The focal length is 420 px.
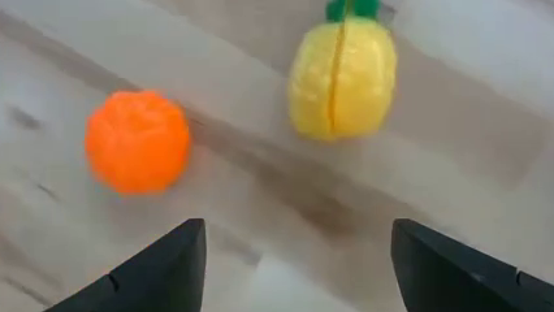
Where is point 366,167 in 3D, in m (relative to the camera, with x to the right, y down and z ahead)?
(0.046, 0.006, 0.218)

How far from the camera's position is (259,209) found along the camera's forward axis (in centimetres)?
22.2

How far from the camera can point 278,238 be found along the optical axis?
0.221 meters

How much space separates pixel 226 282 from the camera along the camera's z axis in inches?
8.74

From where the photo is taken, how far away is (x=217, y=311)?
0.222 meters

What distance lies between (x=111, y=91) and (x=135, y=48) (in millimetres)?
27

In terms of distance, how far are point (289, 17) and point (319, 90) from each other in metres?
0.064

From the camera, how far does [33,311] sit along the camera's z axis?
0.230 m

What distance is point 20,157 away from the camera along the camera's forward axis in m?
0.234

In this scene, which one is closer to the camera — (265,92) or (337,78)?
(337,78)

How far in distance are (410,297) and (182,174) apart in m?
0.155

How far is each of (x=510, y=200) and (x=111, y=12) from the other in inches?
9.16

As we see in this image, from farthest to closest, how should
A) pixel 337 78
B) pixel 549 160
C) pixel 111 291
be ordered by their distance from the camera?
pixel 549 160, pixel 337 78, pixel 111 291

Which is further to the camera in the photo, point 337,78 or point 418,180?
point 418,180

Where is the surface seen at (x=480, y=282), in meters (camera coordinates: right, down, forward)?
(0.034, 0.021, 0.071)

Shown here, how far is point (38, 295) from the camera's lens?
0.755 feet

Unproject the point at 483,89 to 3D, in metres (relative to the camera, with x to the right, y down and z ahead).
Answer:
(0.104, -0.034, 0.215)

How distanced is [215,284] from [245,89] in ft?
0.343

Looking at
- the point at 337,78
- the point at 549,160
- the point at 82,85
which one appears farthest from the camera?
the point at 82,85

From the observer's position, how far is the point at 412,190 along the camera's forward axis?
21.6 cm

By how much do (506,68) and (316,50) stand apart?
102 mm

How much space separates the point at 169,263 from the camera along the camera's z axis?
77 millimetres

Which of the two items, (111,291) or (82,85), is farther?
(82,85)
